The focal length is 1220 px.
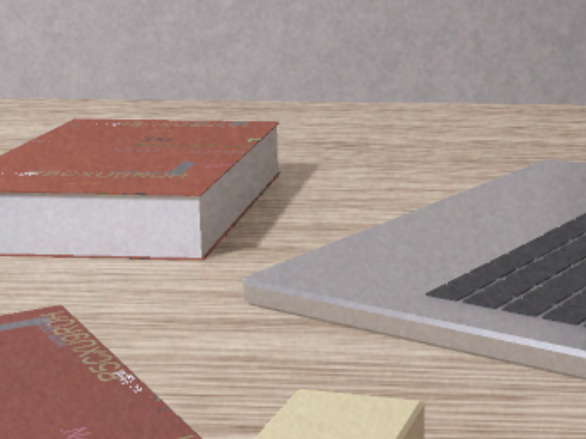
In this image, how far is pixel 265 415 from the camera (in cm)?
44.2

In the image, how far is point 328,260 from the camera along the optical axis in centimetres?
58.5

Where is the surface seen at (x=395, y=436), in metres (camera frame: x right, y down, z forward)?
(0.028, 0.059, 0.329)

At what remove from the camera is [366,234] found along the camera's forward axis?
24.67 inches

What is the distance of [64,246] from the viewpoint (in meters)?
0.646

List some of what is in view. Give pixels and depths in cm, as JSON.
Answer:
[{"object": "book", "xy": [110, 192], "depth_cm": 63.3}]

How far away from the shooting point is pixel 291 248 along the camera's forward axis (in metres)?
0.650

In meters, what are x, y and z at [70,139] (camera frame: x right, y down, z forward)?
(-0.136, -0.050, 0.773)

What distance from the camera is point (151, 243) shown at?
0.637 metres

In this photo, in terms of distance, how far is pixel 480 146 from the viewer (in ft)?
2.954

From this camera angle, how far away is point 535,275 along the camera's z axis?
0.547 meters
